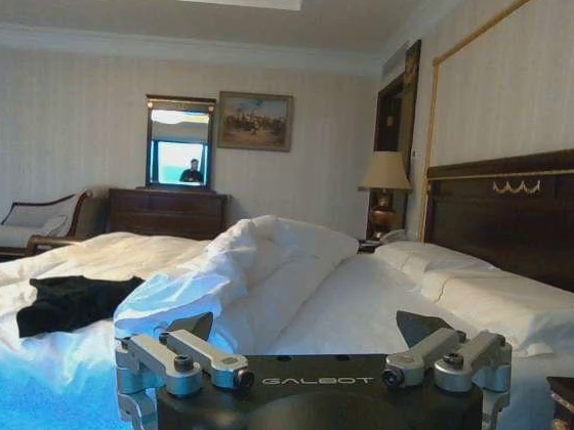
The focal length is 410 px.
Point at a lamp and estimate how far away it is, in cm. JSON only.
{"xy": [385, 175], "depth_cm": 303.5}
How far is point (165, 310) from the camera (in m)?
0.782
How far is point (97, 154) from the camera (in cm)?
422.1
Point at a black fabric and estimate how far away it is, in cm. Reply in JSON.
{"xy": [69, 303], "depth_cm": 96.2}
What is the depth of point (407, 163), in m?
3.290
